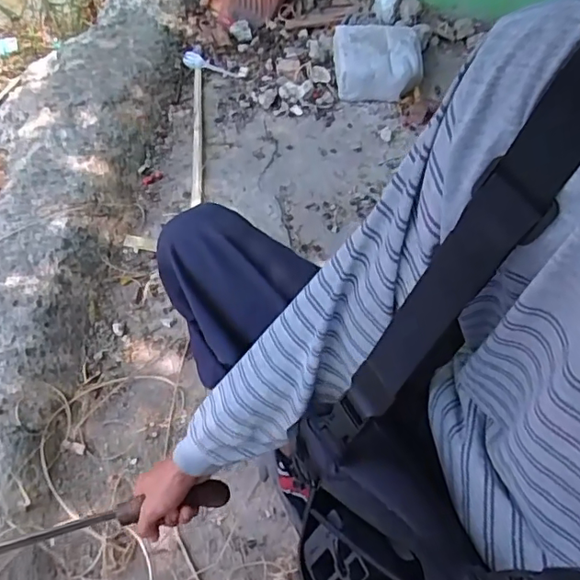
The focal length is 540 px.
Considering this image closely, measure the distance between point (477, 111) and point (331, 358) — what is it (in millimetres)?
284

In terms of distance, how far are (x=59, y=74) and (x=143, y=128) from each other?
0.808ft

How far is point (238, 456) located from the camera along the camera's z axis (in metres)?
0.63

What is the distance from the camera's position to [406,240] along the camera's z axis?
0.39 metres

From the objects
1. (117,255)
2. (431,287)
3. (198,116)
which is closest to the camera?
(431,287)

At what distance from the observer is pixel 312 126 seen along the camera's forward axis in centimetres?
142.8

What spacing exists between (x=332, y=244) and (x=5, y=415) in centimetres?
72.1

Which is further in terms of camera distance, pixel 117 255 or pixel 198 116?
pixel 198 116

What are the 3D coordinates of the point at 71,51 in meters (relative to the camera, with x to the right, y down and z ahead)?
(-0.565, -0.618, 1.386)

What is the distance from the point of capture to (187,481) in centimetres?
66.6

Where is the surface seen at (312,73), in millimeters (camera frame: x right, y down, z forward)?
(61, -604, 1508)

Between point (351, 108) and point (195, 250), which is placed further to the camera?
point (351, 108)

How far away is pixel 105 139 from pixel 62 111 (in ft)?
0.42

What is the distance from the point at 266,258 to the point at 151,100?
0.90 m

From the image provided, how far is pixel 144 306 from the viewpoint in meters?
1.07

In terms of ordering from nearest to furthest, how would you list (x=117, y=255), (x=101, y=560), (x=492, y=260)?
(x=492, y=260) → (x=101, y=560) → (x=117, y=255)

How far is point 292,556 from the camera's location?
857 mm

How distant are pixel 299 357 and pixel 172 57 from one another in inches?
47.49

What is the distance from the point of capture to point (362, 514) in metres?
0.44

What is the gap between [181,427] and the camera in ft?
3.12

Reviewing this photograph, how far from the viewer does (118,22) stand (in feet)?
4.74

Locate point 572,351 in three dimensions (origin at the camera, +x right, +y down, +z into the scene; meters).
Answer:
(0.153, 0.033, 0.298)

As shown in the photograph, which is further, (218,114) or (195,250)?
(218,114)
